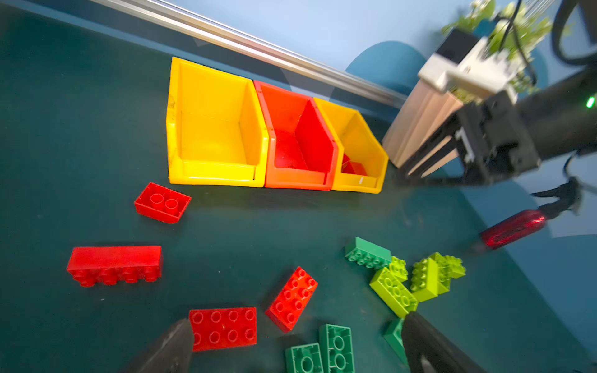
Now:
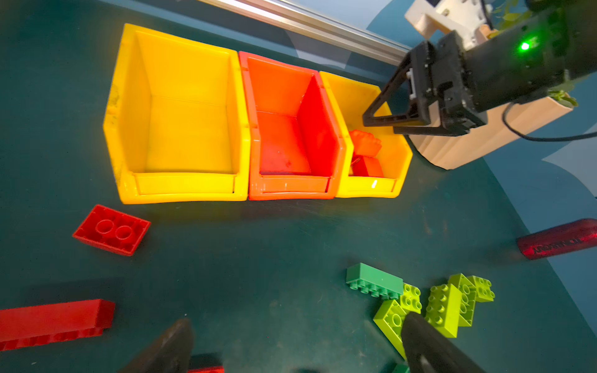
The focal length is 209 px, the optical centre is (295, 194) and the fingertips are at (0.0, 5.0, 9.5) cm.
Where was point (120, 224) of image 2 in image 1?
[168, 197]
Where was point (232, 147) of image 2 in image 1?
[246, 150]
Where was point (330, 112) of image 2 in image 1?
[324, 124]
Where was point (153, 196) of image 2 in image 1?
[194, 179]
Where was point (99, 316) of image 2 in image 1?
[160, 259]
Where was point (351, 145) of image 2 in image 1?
[342, 147]
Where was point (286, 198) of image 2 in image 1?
[294, 187]
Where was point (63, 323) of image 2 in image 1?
[135, 260]
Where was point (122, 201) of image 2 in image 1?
[170, 181]
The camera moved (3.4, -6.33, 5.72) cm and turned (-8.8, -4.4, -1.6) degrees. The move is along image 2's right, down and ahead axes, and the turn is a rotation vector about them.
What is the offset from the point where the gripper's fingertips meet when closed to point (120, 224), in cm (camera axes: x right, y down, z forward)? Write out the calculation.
Same point in image 1: (168, 197)
Lens distortion: small
With the camera's turn undone = (168, 197) rotated by (8.8, 4.4, 1.6) degrees = (188, 162)
Parallax in x = 188 - 120 = 68 px
Pixels from centre = 188 - 295 = -107 px
Depth = (focal length · move right - pixels from centre · move ahead) / parallax = (209 · 3.4 - (-107) · 5.72) / 68 = (710.6 - (-612.04)) / 68 = 1322.64 / 68 = 19.5 cm
Right of the camera ≈ -16.5 cm
Down from the camera ≈ 2.6 cm
From the fingertips = (right, down, depth) - fingertips = (-16.5, 2.6, 19.5) - (0.0, 5.0, 9.5) = (-16.5, -2.4, 10.0) cm
Between the fingers? no
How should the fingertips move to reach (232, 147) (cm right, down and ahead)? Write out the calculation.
Same point in image 1: (246, 150)
Lens distortion: small
With the camera's turn undone = (246, 150) rotated by (8.8, 4.4, 1.6) degrees = (263, 115)
Parallax in y = 115 - 147 = -32 px
Pixels from centre = 115 - 194 = -79 px
Depth = (focal length · move down - pixels from centre · move ahead) / parallax = (209 · (-6.33) - (-79) · 5.72) / (-32) = (-1322.97 - (-451.88)) / (-32) = -871.09 / (-32) = 27.2 cm
Right of the camera ≈ -8.3 cm
Down from the camera ≈ -5.6 cm
From the fingertips = (right, down, depth) - fingertips = (-8.3, -5.6, 27.2) - (0.0, 5.0, 9.5) = (-8.3, -10.6, 17.7) cm
Between the fingers? no
